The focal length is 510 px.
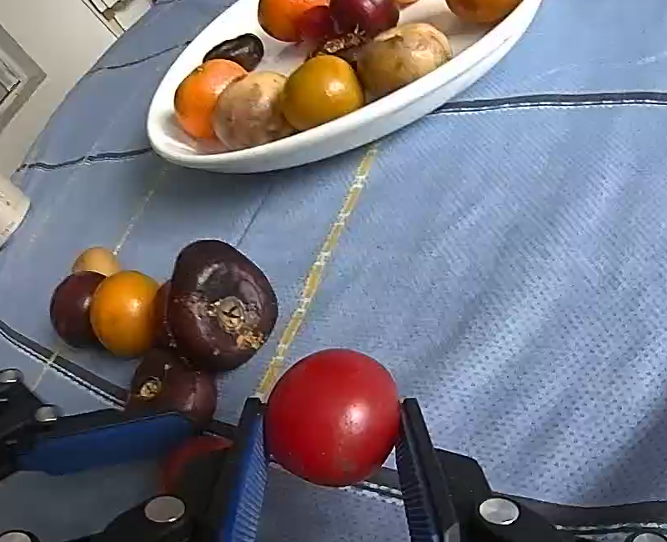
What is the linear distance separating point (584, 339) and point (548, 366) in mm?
14

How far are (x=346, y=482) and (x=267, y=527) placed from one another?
0.058 m

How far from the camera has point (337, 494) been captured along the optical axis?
147 millimetres

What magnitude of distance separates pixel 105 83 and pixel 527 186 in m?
0.541

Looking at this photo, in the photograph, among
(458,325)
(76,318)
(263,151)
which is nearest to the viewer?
(458,325)

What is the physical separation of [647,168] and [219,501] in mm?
172

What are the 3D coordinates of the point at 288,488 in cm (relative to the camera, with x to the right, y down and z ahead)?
(-1.4, 7.0, 15.5)

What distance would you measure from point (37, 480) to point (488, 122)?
0.899 feet

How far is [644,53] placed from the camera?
0.188 meters

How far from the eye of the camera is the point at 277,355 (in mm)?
191

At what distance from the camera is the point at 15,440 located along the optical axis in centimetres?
13.7

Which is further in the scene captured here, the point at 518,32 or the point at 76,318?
the point at 76,318

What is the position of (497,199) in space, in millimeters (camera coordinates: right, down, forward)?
(61, -27, 184)

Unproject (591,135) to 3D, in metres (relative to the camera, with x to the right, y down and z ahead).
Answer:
(0.101, -0.054, 0.179)

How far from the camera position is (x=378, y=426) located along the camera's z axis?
0.354 ft

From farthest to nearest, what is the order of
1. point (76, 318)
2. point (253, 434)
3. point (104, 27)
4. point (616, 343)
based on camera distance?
point (104, 27), point (76, 318), point (616, 343), point (253, 434)

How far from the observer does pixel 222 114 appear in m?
0.238

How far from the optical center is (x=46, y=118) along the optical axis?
4.325 ft

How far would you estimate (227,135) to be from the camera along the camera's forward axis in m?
0.240

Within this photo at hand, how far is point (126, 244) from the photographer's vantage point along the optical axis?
0.294 m

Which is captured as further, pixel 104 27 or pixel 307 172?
pixel 104 27

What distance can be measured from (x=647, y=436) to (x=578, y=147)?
11.3cm

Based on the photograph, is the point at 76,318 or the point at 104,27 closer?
the point at 76,318
